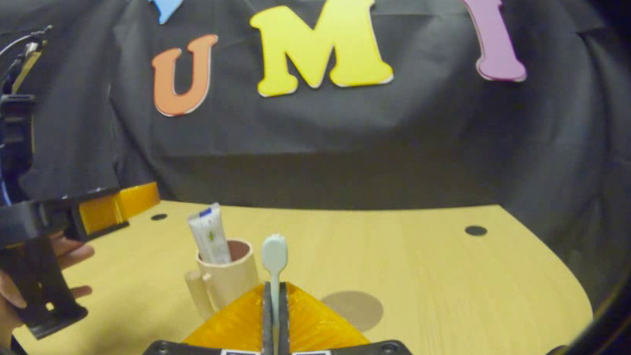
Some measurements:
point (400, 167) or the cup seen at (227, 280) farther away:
point (400, 167)
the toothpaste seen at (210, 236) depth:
23.6 centimetres
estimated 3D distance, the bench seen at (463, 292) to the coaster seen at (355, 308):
15.3 centimetres
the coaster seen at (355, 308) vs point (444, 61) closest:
the coaster seen at (355, 308)
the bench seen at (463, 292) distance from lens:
25.6 centimetres
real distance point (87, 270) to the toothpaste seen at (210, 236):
37.8 centimetres
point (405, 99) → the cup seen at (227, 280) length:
51.7 centimetres
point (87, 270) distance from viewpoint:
30.2 centimetres
